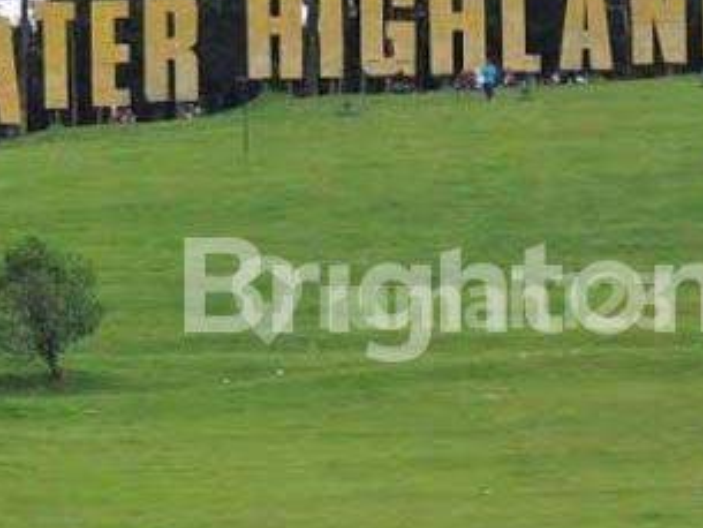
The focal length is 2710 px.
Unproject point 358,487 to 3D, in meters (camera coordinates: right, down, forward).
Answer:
(0.16, 5.31, 64.22)

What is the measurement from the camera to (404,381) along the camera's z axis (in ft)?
261

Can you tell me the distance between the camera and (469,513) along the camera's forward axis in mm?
60657

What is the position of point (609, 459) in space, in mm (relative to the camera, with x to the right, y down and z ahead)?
(6526, 4955, 68183)

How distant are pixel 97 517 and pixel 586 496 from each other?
11421 mm

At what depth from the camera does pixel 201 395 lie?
7861 centimetres

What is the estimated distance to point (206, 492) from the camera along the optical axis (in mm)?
63980

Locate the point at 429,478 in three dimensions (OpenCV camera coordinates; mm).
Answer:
(1900, 5200, 65537)

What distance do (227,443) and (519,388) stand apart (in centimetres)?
1081

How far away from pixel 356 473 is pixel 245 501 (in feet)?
15.1

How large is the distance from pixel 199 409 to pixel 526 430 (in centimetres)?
1007

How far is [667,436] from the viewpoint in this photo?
7106 cm

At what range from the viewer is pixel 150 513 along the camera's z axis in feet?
201

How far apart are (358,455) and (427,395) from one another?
29.1 feet

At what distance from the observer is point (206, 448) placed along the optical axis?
70443 millimetres

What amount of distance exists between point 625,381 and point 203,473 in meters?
17.1

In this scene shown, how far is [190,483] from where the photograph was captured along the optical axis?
214ft

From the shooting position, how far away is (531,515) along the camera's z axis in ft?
199
